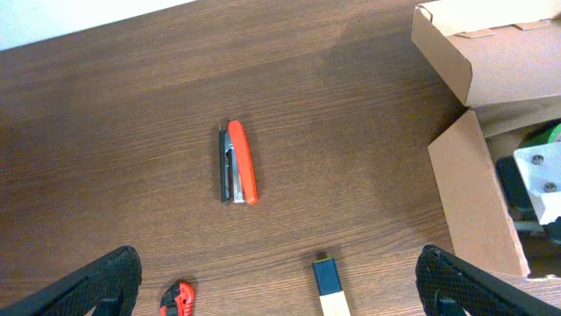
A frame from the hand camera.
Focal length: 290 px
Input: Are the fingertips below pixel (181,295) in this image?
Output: No.
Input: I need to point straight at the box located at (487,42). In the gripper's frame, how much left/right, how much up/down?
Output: It's 0.207 metres to the right and 0.053 metres up in the gripper's frame.
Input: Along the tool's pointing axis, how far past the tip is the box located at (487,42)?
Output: Something like 0.234 metres.
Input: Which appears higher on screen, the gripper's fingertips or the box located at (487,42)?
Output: The box located at (487,42) is higher in the picture.
